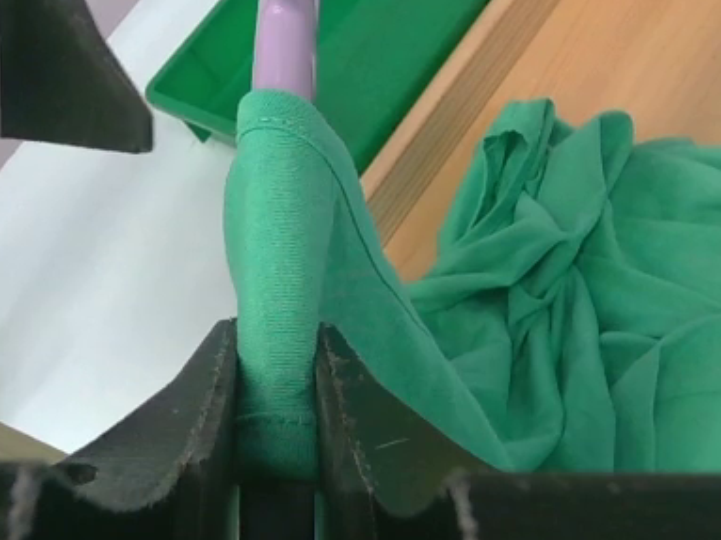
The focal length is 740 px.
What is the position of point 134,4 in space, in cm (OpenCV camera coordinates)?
(-29.4, -34.7, 92.5)

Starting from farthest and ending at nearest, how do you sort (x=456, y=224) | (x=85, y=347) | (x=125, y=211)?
(x=125, y=211) → (x=85, y=347) → (x=456, y=224)

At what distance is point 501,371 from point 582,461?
58 mm

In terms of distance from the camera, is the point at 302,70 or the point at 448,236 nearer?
the point at 302,70

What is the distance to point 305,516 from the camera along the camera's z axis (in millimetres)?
107

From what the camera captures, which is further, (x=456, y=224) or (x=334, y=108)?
(x=334, y=108)

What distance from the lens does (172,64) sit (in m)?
0.632

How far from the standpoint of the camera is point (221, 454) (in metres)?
0.087

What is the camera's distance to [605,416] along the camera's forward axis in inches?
12.87

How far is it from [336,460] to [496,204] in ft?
1.272

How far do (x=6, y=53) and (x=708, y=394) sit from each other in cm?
30.8

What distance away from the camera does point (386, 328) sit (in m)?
0.165

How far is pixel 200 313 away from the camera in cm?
55.7

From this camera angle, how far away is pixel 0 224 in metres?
0.724

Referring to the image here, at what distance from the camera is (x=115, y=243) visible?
0.637 metres

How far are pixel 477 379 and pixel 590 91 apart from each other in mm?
256

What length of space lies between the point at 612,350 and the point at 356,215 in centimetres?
24.2

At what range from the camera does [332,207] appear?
0.140 meters

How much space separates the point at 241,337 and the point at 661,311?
28.3 cm

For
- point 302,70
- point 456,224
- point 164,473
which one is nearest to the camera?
point 164,473

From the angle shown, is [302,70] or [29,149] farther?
[29,149]

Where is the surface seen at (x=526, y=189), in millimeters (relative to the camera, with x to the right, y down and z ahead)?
(94, -47, 435)

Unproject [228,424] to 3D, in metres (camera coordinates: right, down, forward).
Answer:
(-0.018, 0.021, 0.099)
